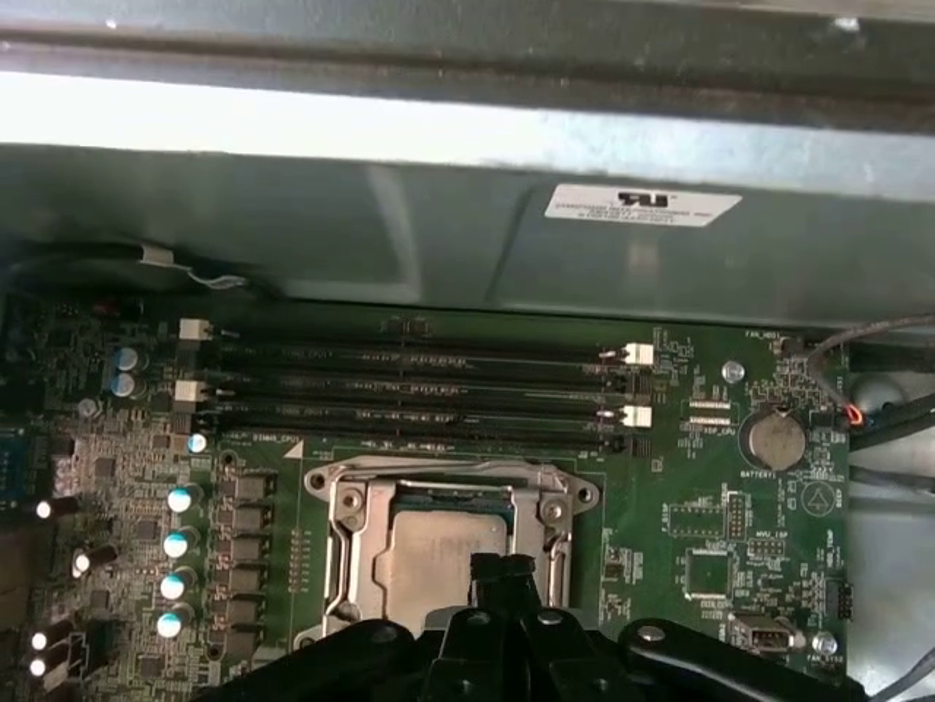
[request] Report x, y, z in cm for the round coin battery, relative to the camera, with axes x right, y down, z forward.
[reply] 10.8, 2.8, 20.2
